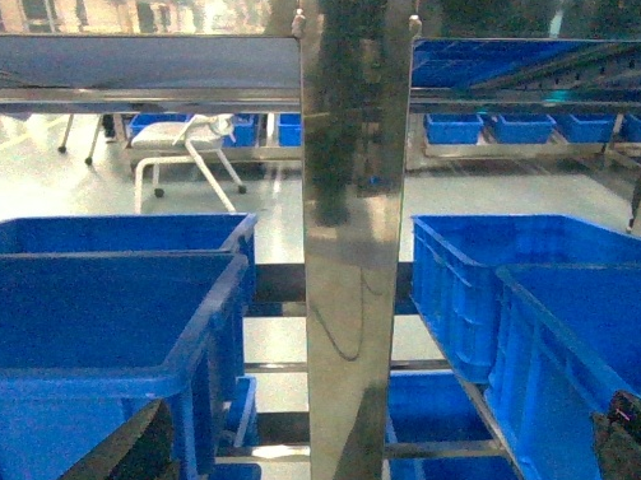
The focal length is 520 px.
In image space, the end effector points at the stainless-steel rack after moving up.
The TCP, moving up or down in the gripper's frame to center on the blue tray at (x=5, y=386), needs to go 139 millimeters down.
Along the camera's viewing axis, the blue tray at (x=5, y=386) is 320 millimeters out.
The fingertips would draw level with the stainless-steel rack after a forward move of 114 millimeters.
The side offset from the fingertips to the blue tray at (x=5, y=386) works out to 217 millimeters to the left.
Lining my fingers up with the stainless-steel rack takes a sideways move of 14 millimeters to the left.
